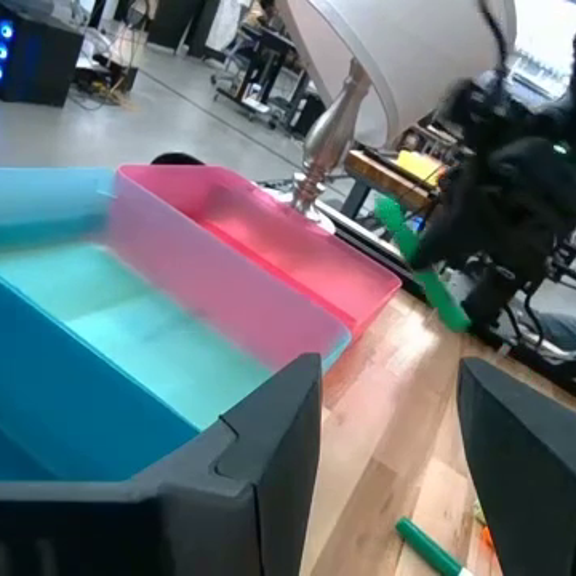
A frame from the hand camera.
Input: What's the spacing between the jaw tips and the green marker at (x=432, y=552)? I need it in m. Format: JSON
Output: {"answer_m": 0.26}
